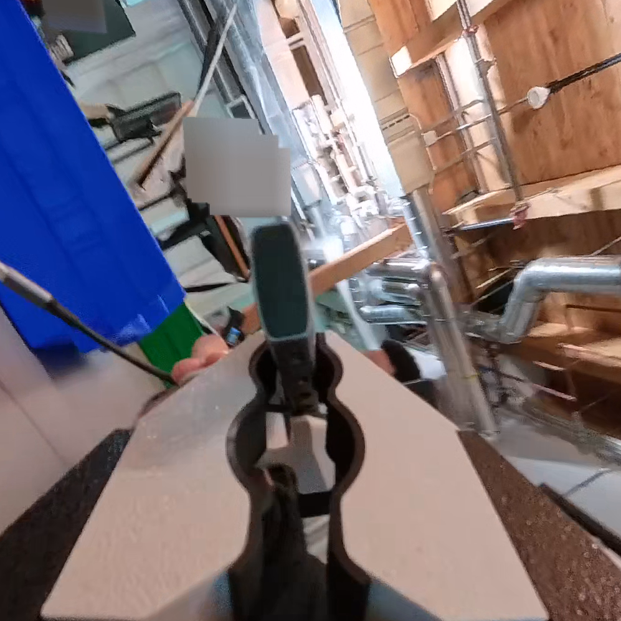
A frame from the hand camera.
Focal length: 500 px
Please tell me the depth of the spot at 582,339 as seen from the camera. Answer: 3.87 m.
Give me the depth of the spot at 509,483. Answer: 0.08 m.
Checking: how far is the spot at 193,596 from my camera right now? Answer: 0.06 m.
